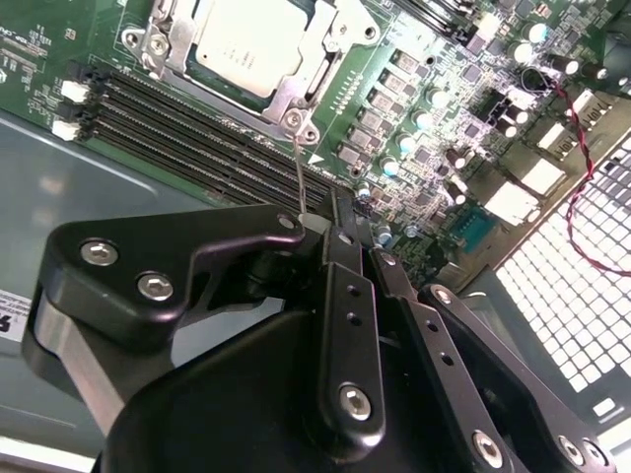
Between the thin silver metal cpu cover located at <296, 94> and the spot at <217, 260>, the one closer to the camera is the spot at <217, 260>.
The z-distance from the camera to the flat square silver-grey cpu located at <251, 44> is 7 in.
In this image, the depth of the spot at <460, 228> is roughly 9 in.
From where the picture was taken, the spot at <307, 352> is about 3 in away.
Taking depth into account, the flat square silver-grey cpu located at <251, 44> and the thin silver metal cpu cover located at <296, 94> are 1 in apart.
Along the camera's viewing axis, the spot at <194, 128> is 8 in out.
